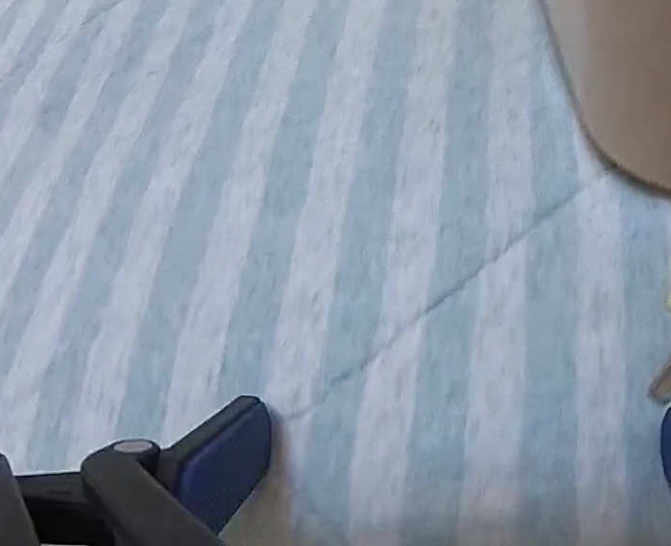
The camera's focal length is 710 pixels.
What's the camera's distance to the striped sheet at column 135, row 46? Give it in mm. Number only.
238
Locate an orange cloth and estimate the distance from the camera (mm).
Can't see any orange cloth
